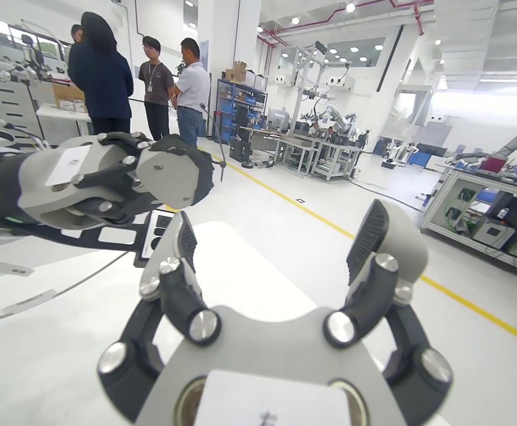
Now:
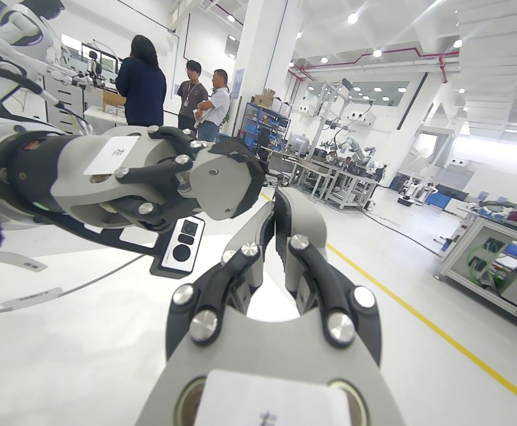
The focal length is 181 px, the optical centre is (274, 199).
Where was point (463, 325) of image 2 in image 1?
[441, 269]
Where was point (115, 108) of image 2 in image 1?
[72, 103]
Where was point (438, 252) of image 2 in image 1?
[420, 208]
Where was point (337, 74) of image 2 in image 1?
[310, 36]
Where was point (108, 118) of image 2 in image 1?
[66, 115]
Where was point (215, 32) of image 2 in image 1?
[169, 0]
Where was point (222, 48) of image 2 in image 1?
[180, 17]
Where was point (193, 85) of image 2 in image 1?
[154, 66]
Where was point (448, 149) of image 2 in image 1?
[427, 106]
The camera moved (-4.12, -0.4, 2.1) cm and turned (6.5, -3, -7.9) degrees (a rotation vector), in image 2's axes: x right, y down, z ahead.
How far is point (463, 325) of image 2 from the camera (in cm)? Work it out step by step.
Same point in image 1: (441, 269)
Lens distortion: small
Without the rotation = (441, 269) rotated by (-6.5, 3, 7.9) degrees = (457, 325)
Parallax in x = 457 - 463 = -6 px, too small to triangulate
Depth ≈ 166.0 cm
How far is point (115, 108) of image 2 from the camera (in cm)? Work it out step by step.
Same point in image 1: (72, 103)
Lens distortion: small
Without the rotation = (72, 103) rotated by (-6.5, 3, 7.9) degrees = (114, 109)
Parallax in x = 114 - 115 = -1 px, too small to triangulate
Depth ≈ 231.5 cm
